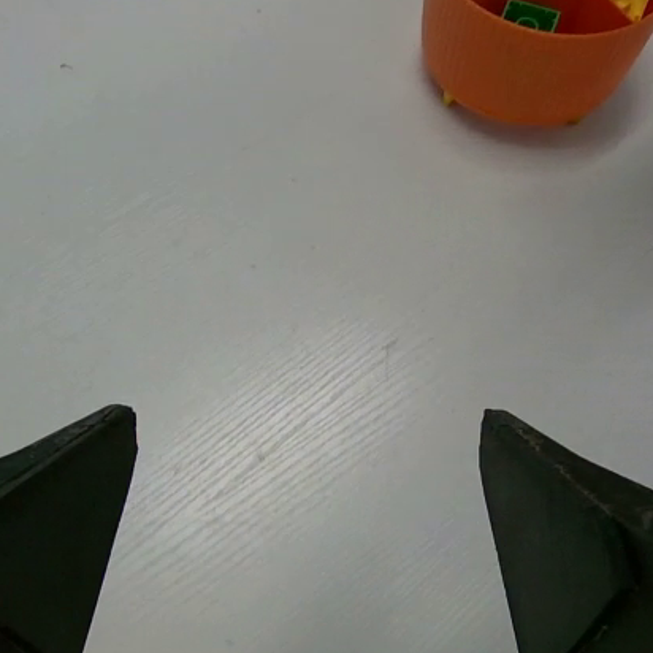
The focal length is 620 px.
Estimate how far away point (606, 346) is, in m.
0.379
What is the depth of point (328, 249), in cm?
40.5
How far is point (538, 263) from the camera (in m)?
0.400
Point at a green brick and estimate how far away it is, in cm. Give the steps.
Pixel: (526, 15)
Opposite edges: (504, 8), (556, 22)
Span in the image = sqrt((556 - 504)**2 + (22 - 8)**2) = 54 px
Real span ~ 3.2 cm
Depth = focal length * real span / span in the image = 620 * 3.2 / 54 = 36.7 cm
